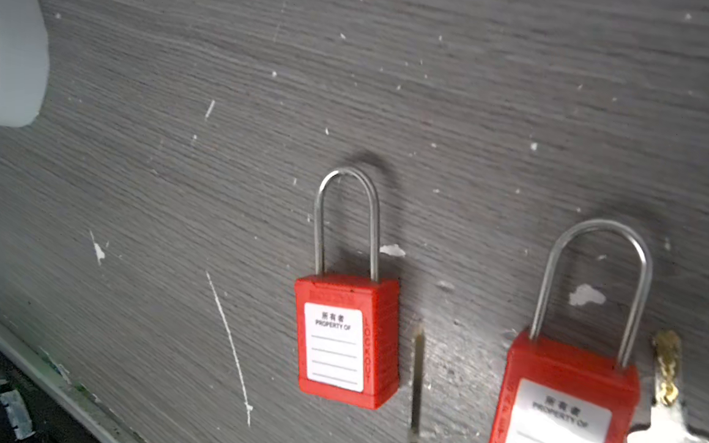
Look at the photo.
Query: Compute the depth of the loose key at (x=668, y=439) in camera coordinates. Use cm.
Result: 11.0 centimeters
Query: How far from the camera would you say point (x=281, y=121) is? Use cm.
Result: 19.3 centimeters
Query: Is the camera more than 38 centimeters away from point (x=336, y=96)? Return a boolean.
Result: false
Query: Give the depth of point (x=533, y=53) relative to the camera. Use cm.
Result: 13.4 centimeters
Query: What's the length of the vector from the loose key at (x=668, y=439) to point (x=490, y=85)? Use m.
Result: 0.122 meters
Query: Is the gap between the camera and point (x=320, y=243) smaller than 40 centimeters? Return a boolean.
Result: true
